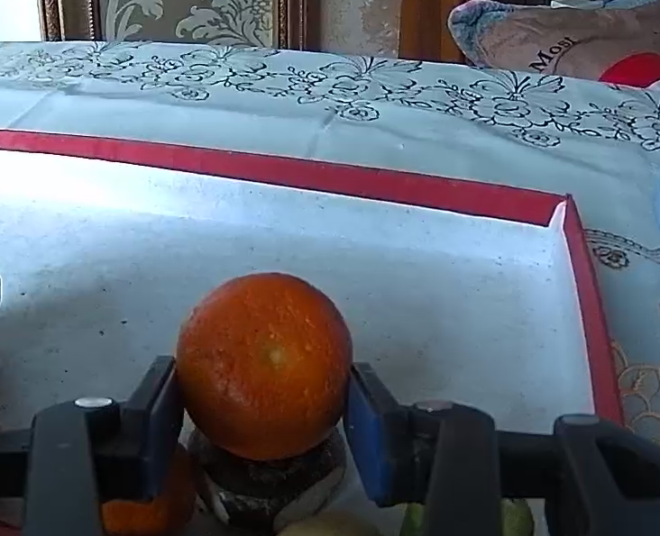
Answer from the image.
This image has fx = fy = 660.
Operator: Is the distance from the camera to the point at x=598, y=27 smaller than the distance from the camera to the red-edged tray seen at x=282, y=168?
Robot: no
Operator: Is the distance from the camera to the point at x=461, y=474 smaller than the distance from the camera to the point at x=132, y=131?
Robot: yes
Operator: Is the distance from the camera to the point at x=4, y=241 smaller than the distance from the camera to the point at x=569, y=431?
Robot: no
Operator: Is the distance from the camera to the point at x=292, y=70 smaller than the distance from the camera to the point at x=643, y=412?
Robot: no
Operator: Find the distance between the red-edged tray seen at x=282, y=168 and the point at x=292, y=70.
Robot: 25.1 cm
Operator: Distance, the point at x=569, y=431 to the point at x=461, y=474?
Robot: 1.9 cm
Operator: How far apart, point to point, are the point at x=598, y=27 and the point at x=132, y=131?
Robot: 89.2 cm
